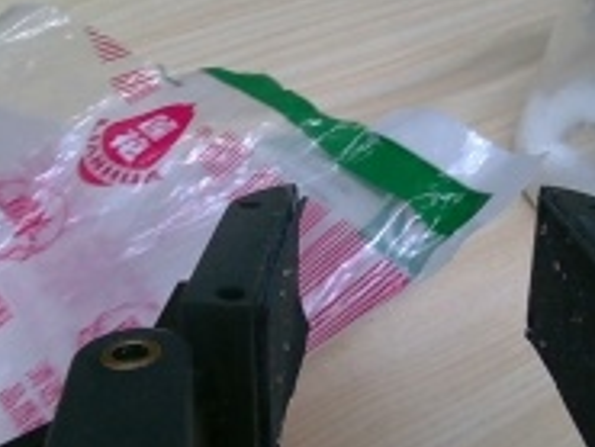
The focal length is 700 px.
Query: Which one is deeper in the image, the spot at pixel (471, 82) or the spot at pixel (4, 249)?
Result: The spot at pixel (471, 82)
Query: For the log: distance between the spot at pixel (24, 143) and the spot at pixel (477, 397)?
Result: 5 inches
Query: What's the depth of the spot at pixel (323, 217) in this frame?
Result: 6 inches
Query: Which is at less depth: the spot at pixel (477, 397) or the spot at pixel (484, 30)?
Result: The spot at pixel (477, 397)
Query: Does the spot at pixel (4, 416) lie farther from the camera than the spot at pixel (24, 143)? (Y/N)
Result: N
Query: Let me check the distance from the spot at pixel (484, 30) to the spot at pixel (323, 217).
Result: 7 inches
